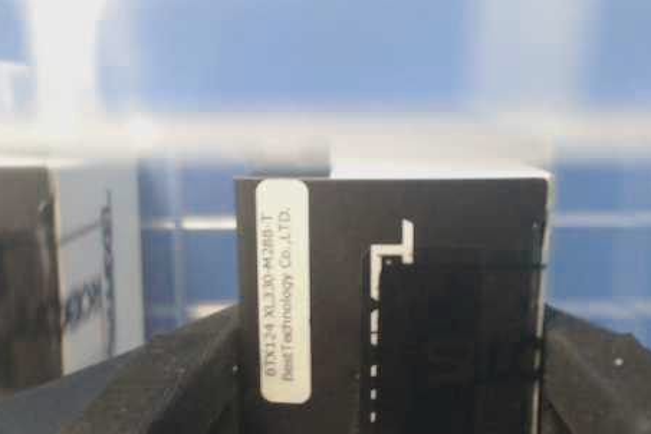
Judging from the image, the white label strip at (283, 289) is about 1.4 inches long.
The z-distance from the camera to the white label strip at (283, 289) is 5.5 inches.
